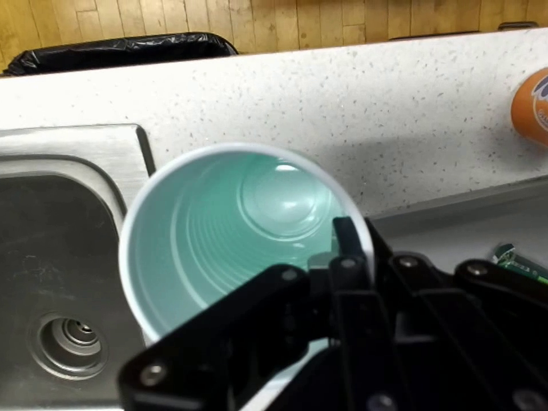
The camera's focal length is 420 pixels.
How far back from the spot at pixel (319, 115) is the spot at pixel (52, 301) along the optical axis?
(a) 8 inches
(b) 12 inches
Answer: a
How far back from the spot at pixel (518, 95) is the spot at pixel (12, 69) along the optical axis?
(a) 21 inches
(b) 15 inches
Answer: b
How far back from the spot at pixel (289, 363) is the spot at pixel (265, 104) along the optical axis?
(a) 4 inches
(b) 8 inches
Answer: b
how far away is the spot at pixel (536, 157) from the camera in this shot
(a) 28 inches
(b) 13 inches
Answer: b
